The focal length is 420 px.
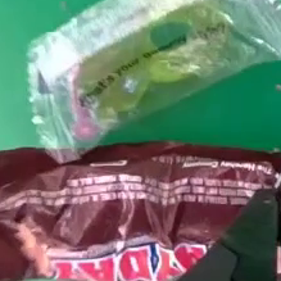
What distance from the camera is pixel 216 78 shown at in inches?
4.56

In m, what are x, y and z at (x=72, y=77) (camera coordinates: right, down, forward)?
(-0.017, -0.017, 0.116)

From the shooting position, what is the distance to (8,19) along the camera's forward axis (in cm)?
14.4

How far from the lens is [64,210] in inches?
5.25

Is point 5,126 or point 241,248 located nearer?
point 241,248

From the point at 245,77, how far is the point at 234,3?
0.89 inches

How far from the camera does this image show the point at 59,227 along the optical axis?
135 mm

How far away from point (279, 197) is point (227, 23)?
0.154 ft

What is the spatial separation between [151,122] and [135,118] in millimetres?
10

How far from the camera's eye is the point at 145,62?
0.372 ft

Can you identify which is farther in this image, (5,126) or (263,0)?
(5,126)

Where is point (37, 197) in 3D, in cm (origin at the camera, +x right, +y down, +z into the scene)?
(-2.9, 1.7, 13.5)

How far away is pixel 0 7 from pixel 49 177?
5.7cm

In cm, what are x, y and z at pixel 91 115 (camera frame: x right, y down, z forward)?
(-1.3, -0.7, 12.2)

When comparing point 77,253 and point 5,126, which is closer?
point 77,253

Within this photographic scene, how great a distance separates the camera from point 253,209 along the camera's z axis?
0.085m

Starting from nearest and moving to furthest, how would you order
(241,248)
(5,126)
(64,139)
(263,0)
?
1. (241,248)
2. (263,0)
3. (64,139)
4. (5,126)

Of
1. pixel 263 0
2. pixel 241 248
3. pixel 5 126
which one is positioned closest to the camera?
pixel 241 248

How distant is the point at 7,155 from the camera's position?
0.445ft

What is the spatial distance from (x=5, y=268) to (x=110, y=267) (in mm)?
34

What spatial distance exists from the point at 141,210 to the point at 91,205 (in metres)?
0.015

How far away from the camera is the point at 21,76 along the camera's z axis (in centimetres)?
14.7

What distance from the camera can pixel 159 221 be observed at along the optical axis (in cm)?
12.5
